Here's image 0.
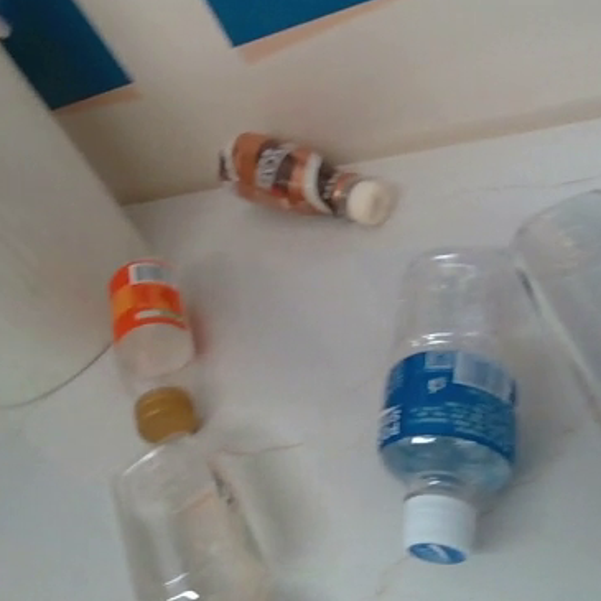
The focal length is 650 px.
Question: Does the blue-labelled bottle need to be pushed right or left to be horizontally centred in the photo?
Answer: left

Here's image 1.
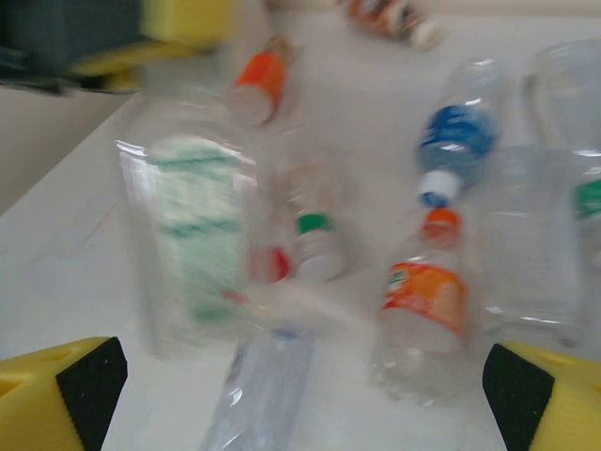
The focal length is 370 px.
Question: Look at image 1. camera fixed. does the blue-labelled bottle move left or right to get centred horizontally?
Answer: left

